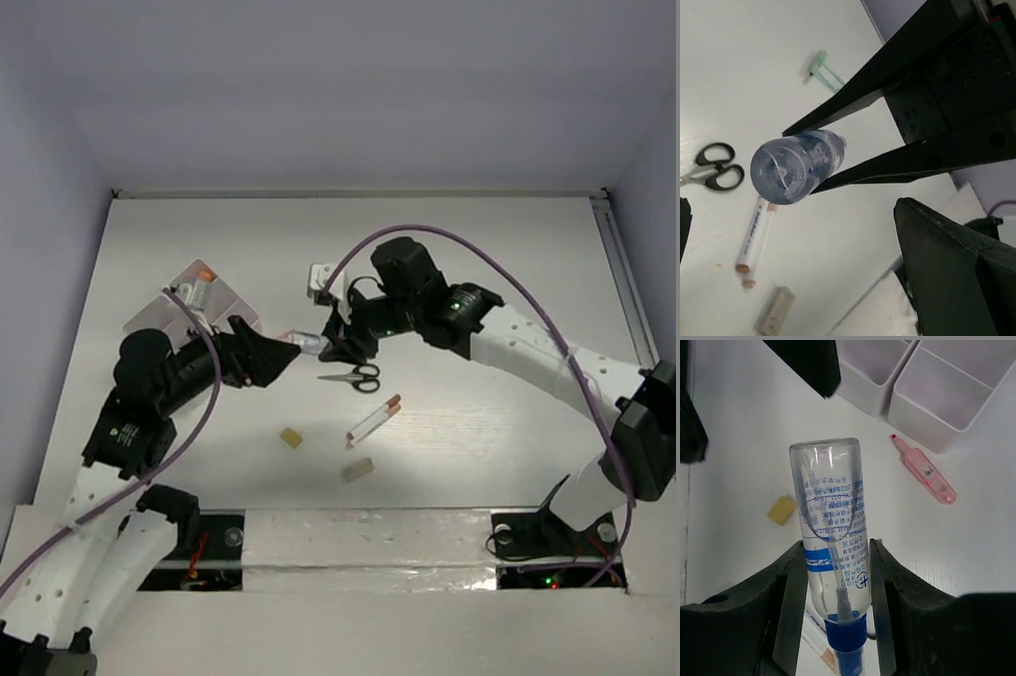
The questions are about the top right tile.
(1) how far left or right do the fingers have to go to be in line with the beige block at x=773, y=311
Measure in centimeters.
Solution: Left 2.9cm
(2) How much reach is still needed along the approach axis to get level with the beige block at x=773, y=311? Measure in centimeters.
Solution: 3.5cm
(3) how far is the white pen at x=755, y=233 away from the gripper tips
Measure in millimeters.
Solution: 267mm
